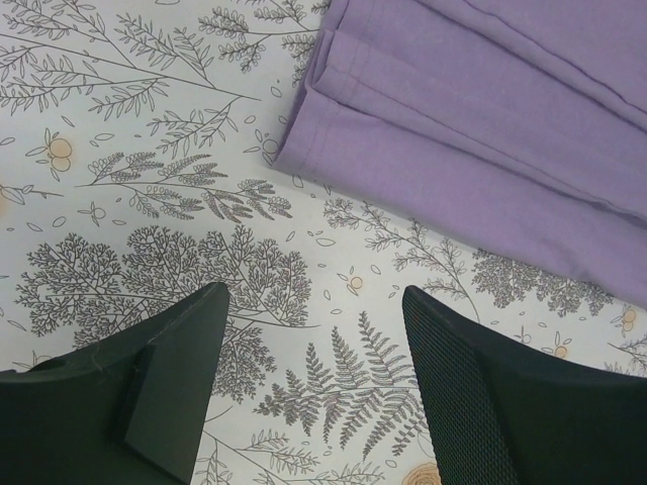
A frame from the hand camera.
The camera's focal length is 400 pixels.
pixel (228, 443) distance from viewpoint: 9 inches
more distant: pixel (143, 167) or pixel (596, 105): pixel (596, 105)
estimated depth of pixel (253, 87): 8 inches
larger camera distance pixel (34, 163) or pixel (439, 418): pixel (34, 163)
